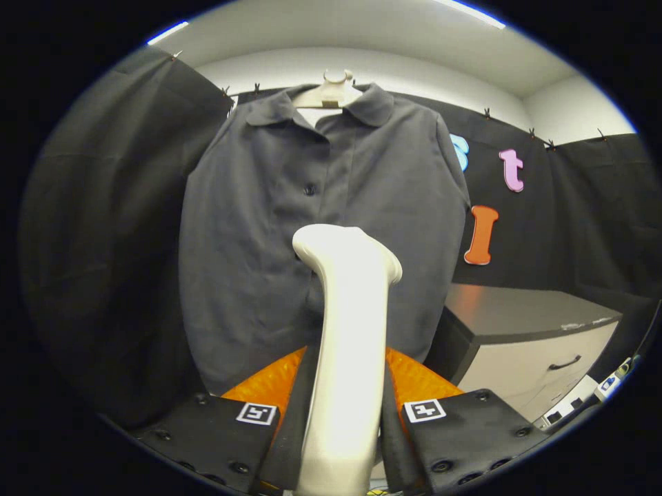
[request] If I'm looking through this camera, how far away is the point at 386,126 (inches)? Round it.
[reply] About 12 in.
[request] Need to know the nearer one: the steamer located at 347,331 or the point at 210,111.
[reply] The steamer located at 347,331.
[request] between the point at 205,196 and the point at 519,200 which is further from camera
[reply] The point at 519,200.
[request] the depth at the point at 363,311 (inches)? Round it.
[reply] About 4 in.
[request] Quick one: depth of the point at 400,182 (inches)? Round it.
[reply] About 12 in.
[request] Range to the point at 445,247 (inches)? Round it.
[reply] About 11 in.
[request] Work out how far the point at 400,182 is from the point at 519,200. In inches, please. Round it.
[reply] About 42 in.
